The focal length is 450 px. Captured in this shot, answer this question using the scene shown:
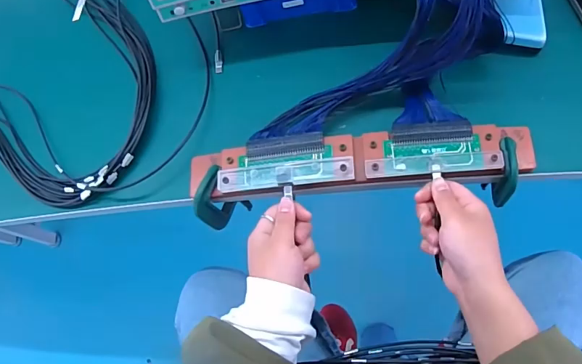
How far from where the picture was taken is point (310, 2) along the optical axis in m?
0.512

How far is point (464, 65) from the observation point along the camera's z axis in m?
0.461

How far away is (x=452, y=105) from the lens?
438 millimetres

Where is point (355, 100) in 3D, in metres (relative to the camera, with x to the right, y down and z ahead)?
(0.067, -0.087, 0.468)

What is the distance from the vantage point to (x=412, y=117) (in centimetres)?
44.4

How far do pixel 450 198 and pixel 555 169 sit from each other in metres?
0.133

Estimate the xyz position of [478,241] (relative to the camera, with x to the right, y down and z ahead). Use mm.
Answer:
(161, 50, 357)

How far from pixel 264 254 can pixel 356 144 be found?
145 millimetres

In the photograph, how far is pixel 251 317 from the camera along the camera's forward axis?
38.6cm

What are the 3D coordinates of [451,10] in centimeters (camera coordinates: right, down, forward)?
(14.4, -16.5, 37.6)

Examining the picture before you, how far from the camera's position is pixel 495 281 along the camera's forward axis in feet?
1.136

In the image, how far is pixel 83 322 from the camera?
1.430 m

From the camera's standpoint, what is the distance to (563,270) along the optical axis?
0.521 metres

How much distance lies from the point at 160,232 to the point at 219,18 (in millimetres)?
852

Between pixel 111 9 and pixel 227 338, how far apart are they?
0.511 metres

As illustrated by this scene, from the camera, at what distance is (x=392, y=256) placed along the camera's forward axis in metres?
1.132
